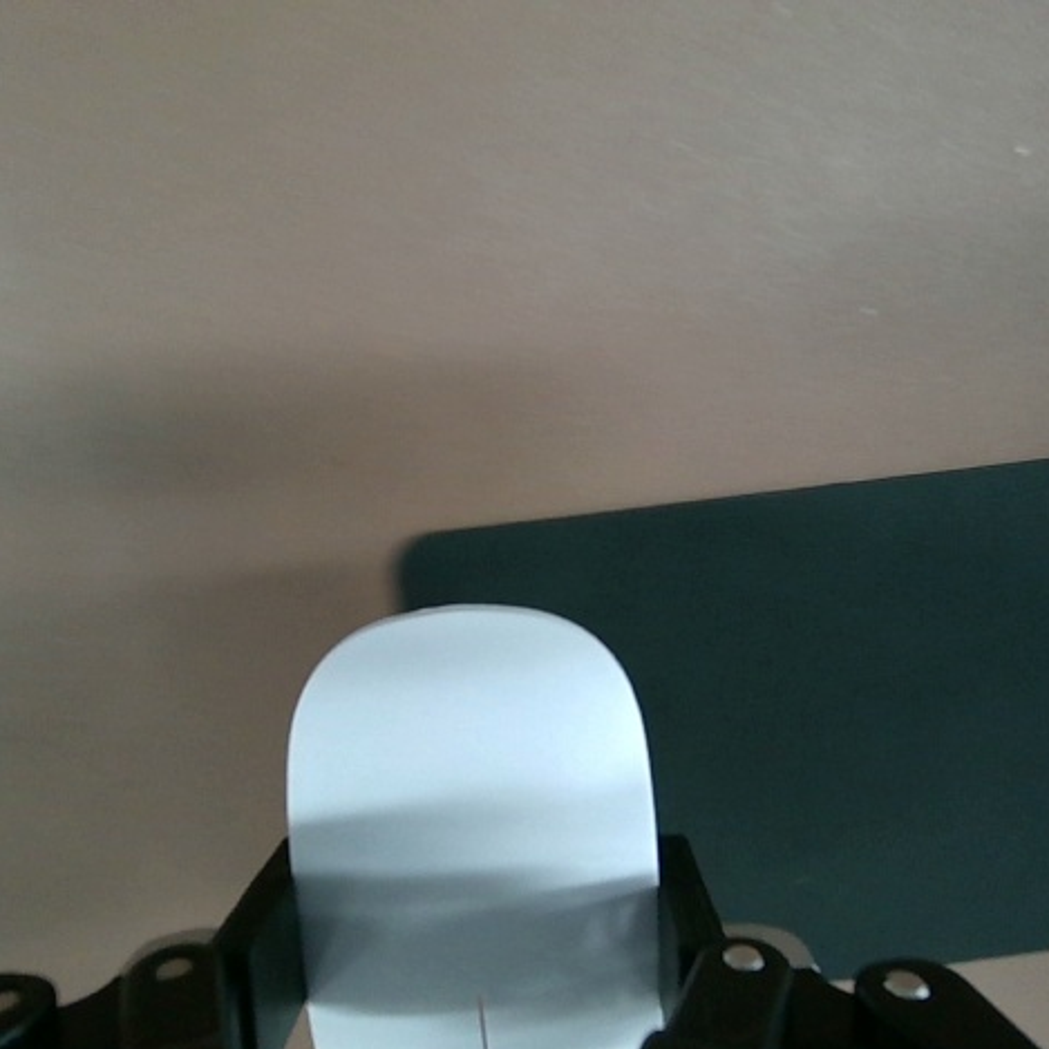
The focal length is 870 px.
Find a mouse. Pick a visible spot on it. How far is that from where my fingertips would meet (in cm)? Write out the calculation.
Where the fingertips would meet: pixel (487, 874), depth ≈ 16.4 cm
Mouse: pixel (473, 828), depth ≈ 14.4 cm
Ahead = object depth − fingertip depth = 14.4 − 16.4 = -2.0 cm
Right of the fingertips ≈ -0.1 cm
Down from the fingertips ≈ -1.5 cm
Straight-line distance = √(ahead² + right² + down²) = √((-2.0)² + (-0.1)² + (-1.5)²) = 2.5 cm
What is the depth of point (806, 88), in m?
0.20
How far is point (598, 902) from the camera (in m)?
0.14
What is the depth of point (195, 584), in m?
0.22
